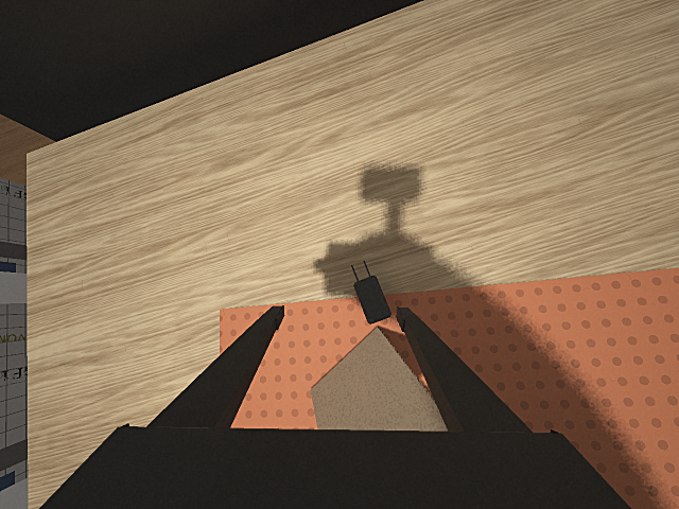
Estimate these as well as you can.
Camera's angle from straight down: 13°
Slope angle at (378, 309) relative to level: 1°
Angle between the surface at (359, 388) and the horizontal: 56°
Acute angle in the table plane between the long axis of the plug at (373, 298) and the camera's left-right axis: 69°
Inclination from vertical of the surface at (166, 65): 0°
